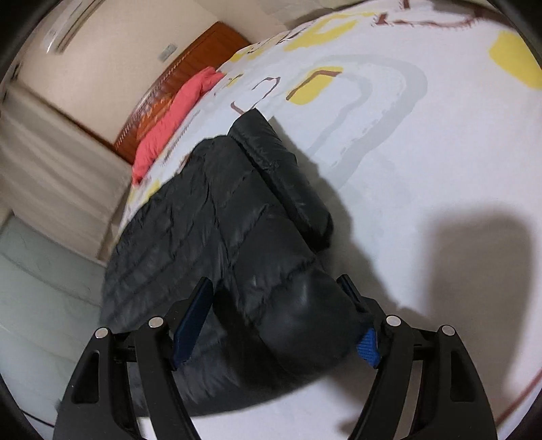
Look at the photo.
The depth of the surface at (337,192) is 136 mm.
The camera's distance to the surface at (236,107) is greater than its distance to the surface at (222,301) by 271 mm.
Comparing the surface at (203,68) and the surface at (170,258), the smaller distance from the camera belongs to the surface at (170,258).
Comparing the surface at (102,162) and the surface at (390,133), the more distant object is the surface at (102,162).
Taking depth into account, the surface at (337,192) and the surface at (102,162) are 1954 mm apart.
